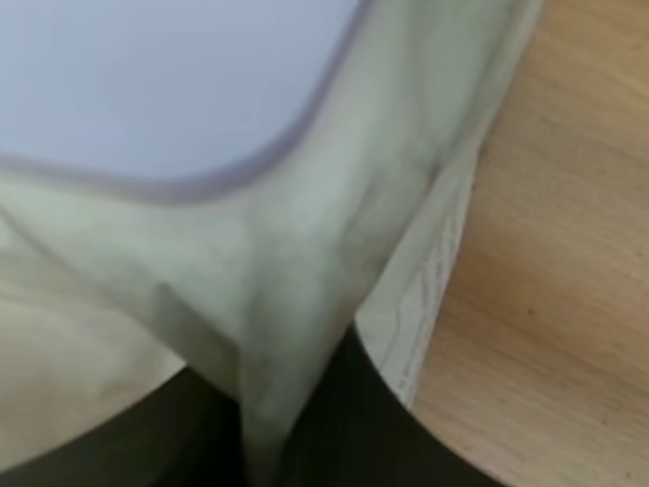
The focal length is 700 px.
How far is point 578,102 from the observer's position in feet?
0.577

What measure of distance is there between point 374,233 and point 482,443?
51 millimetres

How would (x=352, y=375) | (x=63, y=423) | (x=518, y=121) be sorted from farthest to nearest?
1. (x=518, y=121)
2. (x=63, y=423)
3. (x=352, y=375)

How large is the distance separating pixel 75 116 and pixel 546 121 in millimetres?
115

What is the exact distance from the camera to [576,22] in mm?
184

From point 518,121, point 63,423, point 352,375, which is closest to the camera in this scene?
point 352,375

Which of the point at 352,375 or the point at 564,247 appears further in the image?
the point at 564,247

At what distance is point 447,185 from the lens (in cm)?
17.2

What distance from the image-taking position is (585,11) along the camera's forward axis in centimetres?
18.5

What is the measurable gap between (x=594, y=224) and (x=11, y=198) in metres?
0.134

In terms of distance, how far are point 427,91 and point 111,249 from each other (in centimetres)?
8.9

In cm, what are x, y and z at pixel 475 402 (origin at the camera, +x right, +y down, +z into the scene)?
(3.3, 3.5, 15.1)

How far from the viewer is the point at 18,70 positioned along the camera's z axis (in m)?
0.165

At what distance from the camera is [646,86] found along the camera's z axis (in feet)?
0.583

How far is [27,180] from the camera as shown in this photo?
154 millimetres

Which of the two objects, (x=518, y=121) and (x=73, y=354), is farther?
(x=518, y=121)

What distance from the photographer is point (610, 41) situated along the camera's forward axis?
7.17 inches

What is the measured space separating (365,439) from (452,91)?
5.02 inches

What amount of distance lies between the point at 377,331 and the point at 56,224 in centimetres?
7.4

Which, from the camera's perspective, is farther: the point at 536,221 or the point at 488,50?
the point at 488,50

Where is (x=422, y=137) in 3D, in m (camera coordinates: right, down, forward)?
(0.025, -0.027, 0.175)

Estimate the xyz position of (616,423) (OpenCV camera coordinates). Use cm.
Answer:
(6.4, 4.0, 15.0)

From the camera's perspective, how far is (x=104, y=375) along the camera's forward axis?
148 millimetres
